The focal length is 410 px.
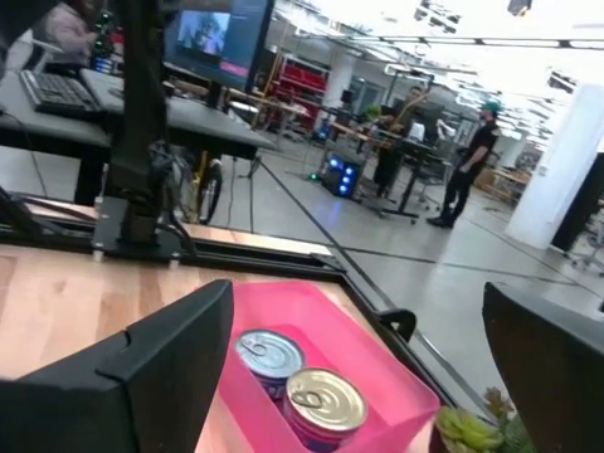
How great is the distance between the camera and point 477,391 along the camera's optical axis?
2.139 m

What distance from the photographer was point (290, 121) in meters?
5.513

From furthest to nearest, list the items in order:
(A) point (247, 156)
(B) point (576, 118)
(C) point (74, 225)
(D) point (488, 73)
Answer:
(D) point (488, 73), (B) point (576, 118), (A) point (247, 156), (C) point (74, 225)

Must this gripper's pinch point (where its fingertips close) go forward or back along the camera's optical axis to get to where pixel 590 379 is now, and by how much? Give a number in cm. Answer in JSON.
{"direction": "back", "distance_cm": 4.1}

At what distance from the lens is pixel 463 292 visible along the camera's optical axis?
3437mm

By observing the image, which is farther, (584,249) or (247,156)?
(584,249)

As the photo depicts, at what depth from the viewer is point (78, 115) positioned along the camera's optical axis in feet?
3.402

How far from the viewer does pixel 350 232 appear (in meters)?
3.983

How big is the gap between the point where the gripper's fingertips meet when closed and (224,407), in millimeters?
363

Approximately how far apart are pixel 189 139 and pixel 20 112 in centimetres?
38.1

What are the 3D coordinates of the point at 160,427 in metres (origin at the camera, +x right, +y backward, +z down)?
(-0.024, -0.070, 0.034)

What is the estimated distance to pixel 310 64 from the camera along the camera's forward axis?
5.334 meters

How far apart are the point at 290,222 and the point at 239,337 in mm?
3230

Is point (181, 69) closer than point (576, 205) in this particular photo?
Yes

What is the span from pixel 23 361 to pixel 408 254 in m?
3.750

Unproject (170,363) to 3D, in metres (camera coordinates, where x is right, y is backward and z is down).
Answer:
(-0.023, -0.073, 0.024)

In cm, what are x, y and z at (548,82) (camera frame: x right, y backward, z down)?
(319.0, -514.6, -186.8)

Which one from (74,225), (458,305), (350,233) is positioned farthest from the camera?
(350,233)

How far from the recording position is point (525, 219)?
529.2 cm

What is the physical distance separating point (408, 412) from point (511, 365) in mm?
404

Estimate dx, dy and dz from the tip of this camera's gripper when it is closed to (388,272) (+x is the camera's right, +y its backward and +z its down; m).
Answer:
(0.695, -3.234, 0.359)

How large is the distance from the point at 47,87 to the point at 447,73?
17.228 ft

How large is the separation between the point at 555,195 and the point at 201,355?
19.590 feet

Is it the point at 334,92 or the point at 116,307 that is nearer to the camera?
the point at 116,307

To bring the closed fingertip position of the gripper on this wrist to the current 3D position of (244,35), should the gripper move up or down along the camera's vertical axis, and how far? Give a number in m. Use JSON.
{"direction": "up", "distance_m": 0.454}

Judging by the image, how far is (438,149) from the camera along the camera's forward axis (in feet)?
15.550

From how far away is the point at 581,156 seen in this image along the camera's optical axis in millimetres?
4882
